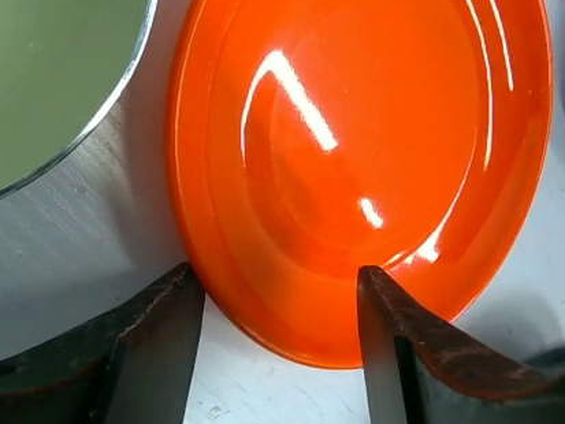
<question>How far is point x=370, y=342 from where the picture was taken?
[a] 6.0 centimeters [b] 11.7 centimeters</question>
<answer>b</answer>
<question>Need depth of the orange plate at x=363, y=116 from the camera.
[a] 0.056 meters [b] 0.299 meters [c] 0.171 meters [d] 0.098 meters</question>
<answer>c</answer>
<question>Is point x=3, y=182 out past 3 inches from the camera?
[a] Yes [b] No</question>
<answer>a</answer>
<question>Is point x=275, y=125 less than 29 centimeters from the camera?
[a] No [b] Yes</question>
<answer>b</answer>
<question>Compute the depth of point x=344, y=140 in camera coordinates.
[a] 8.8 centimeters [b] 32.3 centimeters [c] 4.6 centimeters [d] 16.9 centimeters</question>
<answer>d</answer>
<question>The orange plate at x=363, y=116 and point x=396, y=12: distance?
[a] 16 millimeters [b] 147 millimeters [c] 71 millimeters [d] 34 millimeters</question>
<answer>d</answer>
